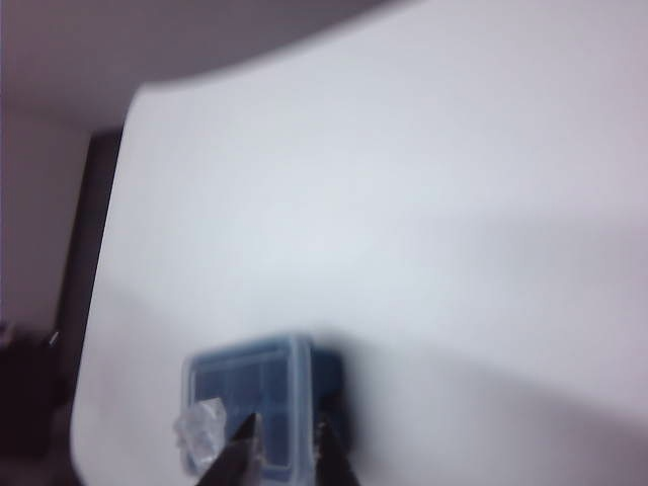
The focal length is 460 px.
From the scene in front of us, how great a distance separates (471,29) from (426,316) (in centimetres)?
13.6

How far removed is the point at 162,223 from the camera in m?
0.452

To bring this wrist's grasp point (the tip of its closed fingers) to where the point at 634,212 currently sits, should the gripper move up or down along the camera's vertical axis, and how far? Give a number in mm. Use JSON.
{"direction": "up", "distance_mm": 47}

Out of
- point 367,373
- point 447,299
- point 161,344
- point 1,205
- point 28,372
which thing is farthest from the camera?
point 1,205

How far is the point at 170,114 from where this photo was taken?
486 millimetres

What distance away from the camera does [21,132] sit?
9.979ft

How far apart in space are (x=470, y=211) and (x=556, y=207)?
3.6cm

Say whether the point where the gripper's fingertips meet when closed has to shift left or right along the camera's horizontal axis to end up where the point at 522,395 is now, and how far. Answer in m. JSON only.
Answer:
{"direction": "right", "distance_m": 0.079}

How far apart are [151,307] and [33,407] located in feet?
6.115

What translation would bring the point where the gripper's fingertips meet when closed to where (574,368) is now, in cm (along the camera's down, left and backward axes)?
(0.6, -9.2, -6.1)

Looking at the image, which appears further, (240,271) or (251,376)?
(240,271)

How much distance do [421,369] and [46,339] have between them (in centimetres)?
234.5

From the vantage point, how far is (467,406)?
7.21 inches

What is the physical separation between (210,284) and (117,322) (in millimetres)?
202

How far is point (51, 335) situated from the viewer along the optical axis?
216.8 cm

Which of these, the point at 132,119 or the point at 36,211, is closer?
the point at 132,119

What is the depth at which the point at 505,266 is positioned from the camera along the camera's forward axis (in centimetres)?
18.2

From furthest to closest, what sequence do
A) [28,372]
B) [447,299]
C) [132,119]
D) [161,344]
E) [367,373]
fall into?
[28,372]
[132,119]
[161,344]
[367,373]
[447,299]

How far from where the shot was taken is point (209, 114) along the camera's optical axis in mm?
414

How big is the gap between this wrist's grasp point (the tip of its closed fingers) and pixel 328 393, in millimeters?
137

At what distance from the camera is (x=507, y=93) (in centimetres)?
19.7

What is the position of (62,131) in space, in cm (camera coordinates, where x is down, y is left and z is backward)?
(-76.5, 185.2, -320.4)

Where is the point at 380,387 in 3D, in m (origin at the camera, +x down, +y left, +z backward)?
(0.068, -0.024, -0.217)

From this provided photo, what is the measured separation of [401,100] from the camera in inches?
9.52

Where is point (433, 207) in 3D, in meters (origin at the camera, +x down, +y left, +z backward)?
(-0.016, -0.048, -0.213)

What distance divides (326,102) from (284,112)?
46mm

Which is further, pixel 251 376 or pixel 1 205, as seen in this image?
pixel 1 205
